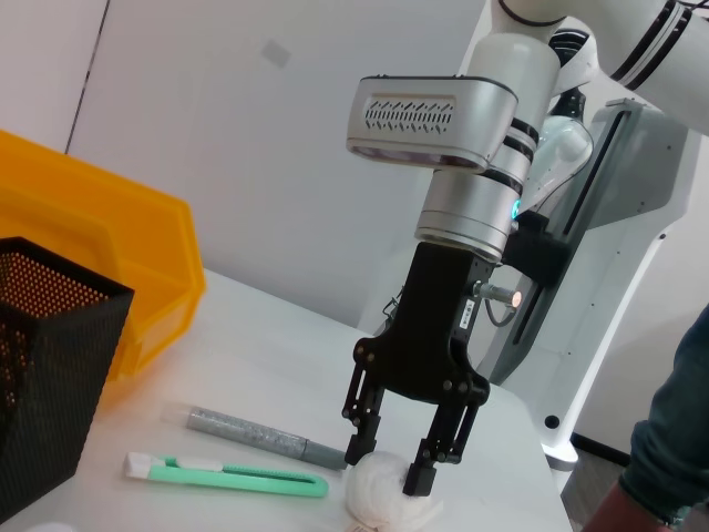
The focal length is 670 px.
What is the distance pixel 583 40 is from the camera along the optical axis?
1873mm

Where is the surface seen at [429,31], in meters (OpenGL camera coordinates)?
(0.090, 0.260, -0.742)

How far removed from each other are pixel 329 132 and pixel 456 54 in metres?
0.163

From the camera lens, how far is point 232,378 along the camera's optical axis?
54.2 centimetres

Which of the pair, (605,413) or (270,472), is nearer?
(270,472)

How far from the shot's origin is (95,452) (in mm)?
388

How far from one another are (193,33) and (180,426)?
1.571 ft

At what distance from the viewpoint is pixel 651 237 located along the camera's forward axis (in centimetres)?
183.8

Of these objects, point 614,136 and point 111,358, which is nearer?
point 111,358

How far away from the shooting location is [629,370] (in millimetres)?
2693

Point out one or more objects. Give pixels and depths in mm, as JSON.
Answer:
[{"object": "paper ball", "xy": [388, 502], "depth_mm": 400}]

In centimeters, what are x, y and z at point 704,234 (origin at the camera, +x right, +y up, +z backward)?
(133.2, 12.9, -254.7)

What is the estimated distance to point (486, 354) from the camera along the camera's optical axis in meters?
2.104

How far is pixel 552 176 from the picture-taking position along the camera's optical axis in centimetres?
178.9

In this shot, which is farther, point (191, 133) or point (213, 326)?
point (191, 133)

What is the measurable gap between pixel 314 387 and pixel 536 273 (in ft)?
4.821

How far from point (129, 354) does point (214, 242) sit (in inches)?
16.14

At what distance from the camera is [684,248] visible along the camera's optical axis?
2564 millimetres
